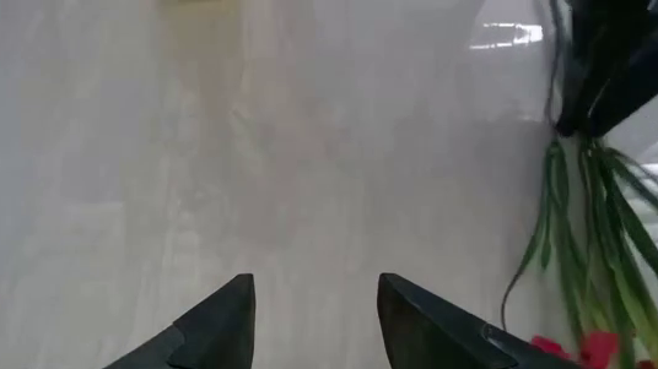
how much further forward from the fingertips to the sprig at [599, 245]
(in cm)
9.6 centimeters
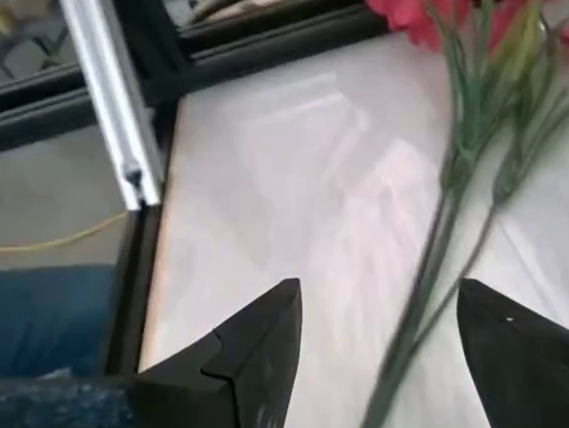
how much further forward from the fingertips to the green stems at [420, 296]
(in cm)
4.2 centimeters
